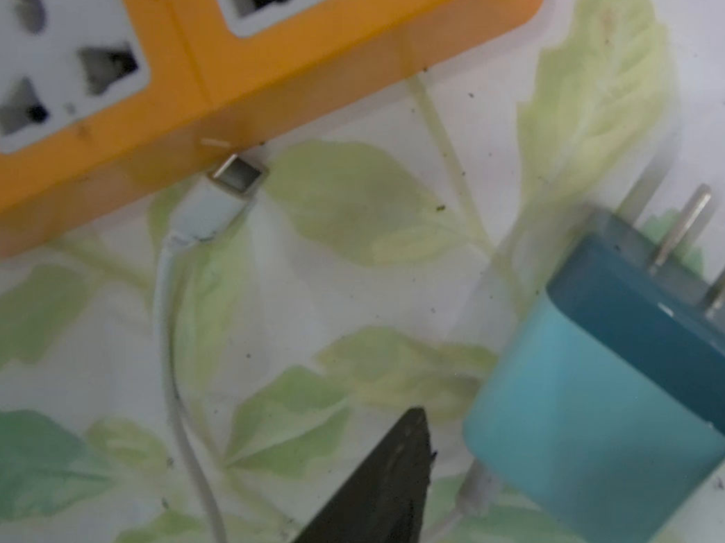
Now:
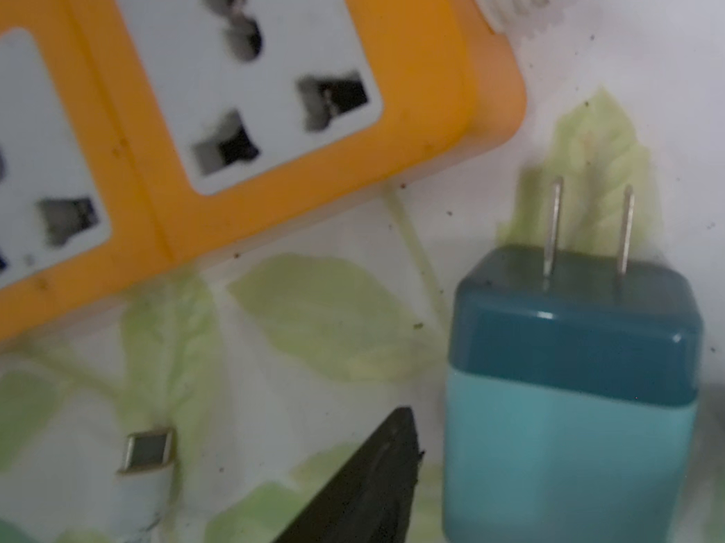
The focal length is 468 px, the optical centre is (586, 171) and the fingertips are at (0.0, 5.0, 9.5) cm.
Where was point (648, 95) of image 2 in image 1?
out of view
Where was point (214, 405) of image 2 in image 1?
[241, 293]
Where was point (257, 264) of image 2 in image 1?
[284, 150]
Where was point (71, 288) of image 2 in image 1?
[110, 137]
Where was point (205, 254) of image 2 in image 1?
[241, 100]
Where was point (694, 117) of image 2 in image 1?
out of view
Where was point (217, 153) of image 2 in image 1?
[251, 3]
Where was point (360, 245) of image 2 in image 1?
[383, 128]
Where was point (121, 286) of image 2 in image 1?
[160, 132]
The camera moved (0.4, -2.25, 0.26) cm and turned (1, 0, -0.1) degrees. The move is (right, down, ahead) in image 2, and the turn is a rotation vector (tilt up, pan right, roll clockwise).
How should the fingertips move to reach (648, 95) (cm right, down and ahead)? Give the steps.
Same point in image 1: out of view, so can't triangulate
Depth ~ 9.5 cm
Right of the camera = (x - centre x) * depth / focal length = (648 - 586) * 9.5 / 468 = 1.3 cm
Down from the camera = (y - centre y) * depth / focal length = (95 - 171) * 9.5 / 468 = -1.5 cm
Offset = (right, down, depth) - fingertips = (1.3, -1.5, 9.5) - (0.0, 5.0, 9.5) = (1.3, -6.5, 0.0) cm
Is that point where the fingertips would close? no
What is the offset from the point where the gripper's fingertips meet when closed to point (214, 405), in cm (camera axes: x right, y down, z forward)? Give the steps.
Same point in image 1: (241, 293)
Lens distortion: small
Without the rotation = (241, 293) rotated by (-1, 0, 0.1) degrees = (239, 301)
Disparity in y = 301 - 405 = -104 px
Pixels from centre = 301 - 171 = 130 px
Depth = (focal length * move down - pixels from centre * move ahead) / disparity = (468 * (-2.25) - 130 * 0.26) / (-104) = (-1053 - 33.8) / (-104) = -1086.8 / (-104) = 10.4 cm
Right of the camera ~ -8.3 cm
Down from the camera ~ 4.9 cm
Offset = (right, down, depth) - fingertips = (-8.3, 4.9, 10.4) - (0.0, 5.0, 9.5) = (-8.3, -0.1, 0.9) cm
Is that point where the fingertips would close? no
